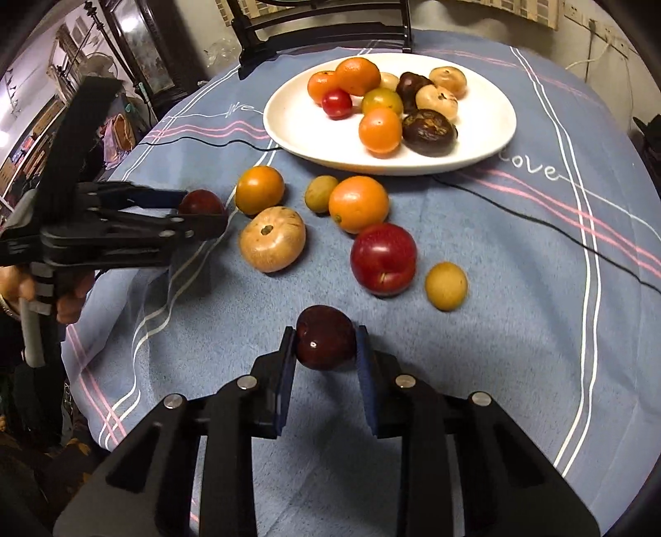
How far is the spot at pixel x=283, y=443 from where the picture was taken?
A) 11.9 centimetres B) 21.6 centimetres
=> A)
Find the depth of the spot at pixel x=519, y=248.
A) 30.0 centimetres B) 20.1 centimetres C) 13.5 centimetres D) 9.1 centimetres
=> C)
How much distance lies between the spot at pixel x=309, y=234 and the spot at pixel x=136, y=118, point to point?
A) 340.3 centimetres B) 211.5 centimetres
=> B)
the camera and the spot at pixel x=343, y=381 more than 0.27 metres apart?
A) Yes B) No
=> B)
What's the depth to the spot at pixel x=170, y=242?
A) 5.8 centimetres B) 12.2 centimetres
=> B)
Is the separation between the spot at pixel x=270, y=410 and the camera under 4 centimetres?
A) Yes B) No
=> B)
